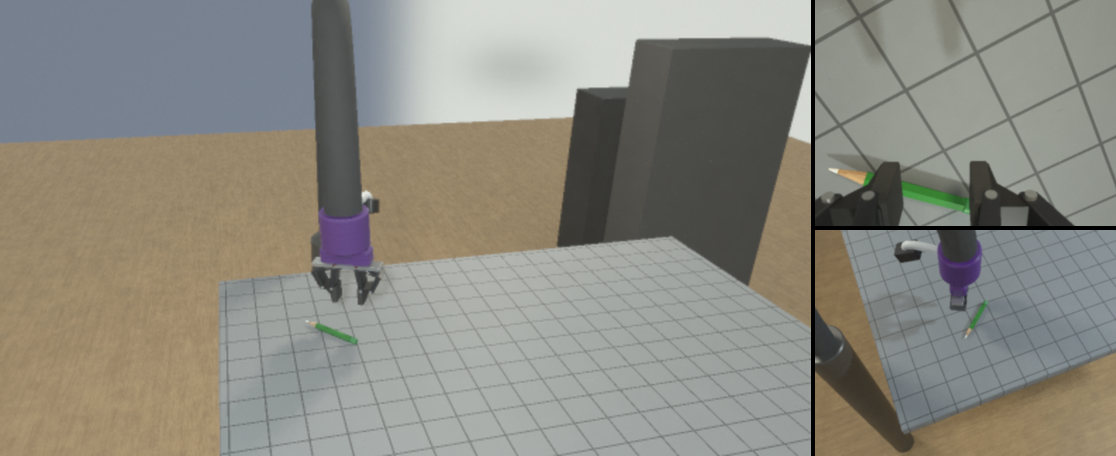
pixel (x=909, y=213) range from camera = 0.193 m.
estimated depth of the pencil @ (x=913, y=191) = 0.176 m.
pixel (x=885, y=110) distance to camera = 0.162 m.
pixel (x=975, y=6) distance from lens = 0.144 m.
